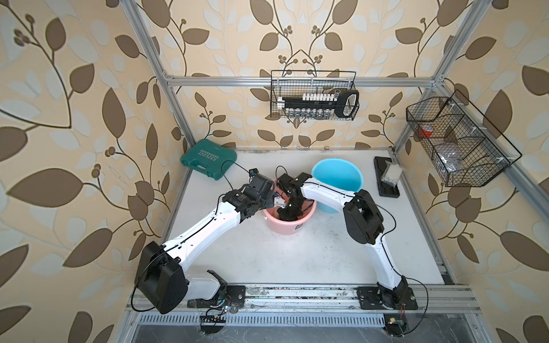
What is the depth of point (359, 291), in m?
0.759
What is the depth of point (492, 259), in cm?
70.5
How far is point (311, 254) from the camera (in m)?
0.856
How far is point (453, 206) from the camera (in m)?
0.859
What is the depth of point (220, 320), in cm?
73.5
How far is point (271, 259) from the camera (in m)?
0.843
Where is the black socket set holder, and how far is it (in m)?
(344, 103), 0.853 m
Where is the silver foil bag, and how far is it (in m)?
(452, 161), 0.734 m
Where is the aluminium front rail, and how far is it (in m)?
(261, 299), 0.756 m
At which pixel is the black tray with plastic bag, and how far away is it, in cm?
(388, 173), 104.0 cm
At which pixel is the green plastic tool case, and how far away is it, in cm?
(211, 157), 112.3 cm
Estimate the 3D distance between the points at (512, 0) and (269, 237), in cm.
114.2
